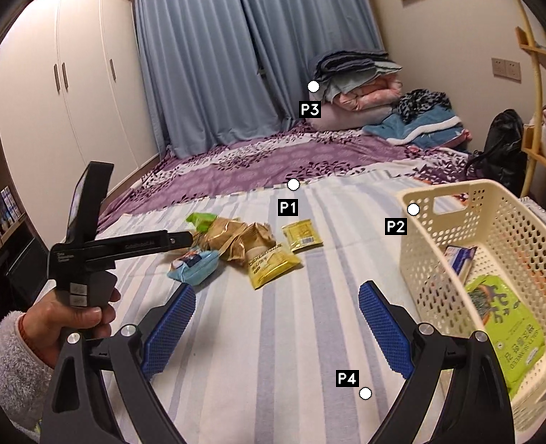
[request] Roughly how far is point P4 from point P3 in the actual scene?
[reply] About 162.0 cm
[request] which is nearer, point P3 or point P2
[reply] Point P2
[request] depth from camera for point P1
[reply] About 76.1 cm
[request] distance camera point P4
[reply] About 14.3 cm
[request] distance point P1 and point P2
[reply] About 55.1 cm
